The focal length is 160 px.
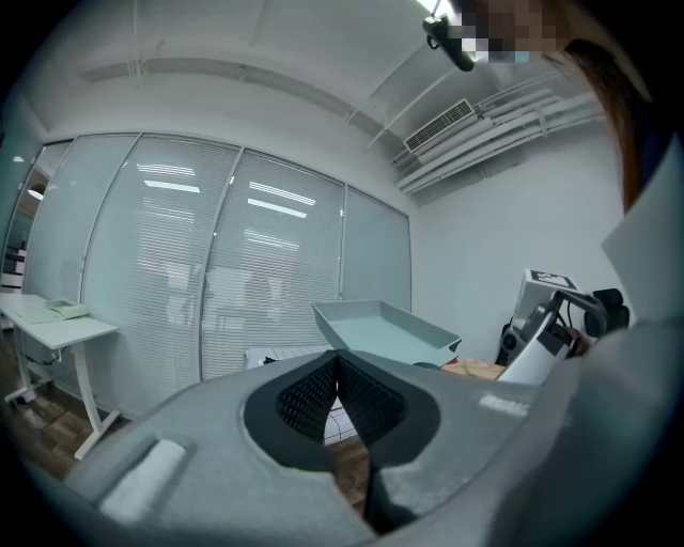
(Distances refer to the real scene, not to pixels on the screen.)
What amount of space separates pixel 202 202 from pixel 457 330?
101.34 inches

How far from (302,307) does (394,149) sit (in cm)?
272.1

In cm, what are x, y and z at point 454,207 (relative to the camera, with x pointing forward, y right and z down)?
(171.2, 144.2, -80.9)

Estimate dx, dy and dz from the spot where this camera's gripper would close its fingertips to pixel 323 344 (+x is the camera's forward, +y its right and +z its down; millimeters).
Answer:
(1154, -151, 552)

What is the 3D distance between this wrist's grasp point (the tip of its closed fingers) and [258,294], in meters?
1.140

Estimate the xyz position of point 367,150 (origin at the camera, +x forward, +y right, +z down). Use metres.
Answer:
(1.886, 0.363, -1.668)

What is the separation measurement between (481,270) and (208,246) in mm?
2405

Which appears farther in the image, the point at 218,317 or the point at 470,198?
the point at 470,198

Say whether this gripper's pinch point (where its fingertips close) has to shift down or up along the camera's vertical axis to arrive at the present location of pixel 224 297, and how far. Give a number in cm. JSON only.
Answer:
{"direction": "down", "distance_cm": 12.4}

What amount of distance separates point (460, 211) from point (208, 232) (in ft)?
8.321

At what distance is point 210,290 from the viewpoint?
0.913 meters

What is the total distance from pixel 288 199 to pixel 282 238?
0.363 meters

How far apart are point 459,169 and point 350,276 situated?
6.035 feet

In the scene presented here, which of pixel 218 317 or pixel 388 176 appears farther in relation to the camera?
pixel 388 176

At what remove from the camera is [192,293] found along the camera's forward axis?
2.775 ft

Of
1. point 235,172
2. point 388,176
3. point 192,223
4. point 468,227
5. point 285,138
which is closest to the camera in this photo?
point 192,223

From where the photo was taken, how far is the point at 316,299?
4.237 feet

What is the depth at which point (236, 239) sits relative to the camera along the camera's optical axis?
1039mm

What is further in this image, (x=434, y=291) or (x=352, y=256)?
(x=434, y=291)

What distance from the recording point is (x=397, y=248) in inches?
73.63

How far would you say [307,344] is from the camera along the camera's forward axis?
1.201m

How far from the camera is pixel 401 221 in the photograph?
2001 millimetres

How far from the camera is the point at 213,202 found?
3.155ft

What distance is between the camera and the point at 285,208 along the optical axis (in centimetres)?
125.1

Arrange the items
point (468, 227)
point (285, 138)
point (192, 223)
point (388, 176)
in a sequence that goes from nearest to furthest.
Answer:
point (192, 223)
point (285, 138)
point (468, 227)
point (388, 176)

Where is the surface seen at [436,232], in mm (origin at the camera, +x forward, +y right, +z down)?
(1871, 1237, -508)

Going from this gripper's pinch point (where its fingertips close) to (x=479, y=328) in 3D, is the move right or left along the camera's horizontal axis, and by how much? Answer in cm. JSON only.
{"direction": "right", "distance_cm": 136.2}
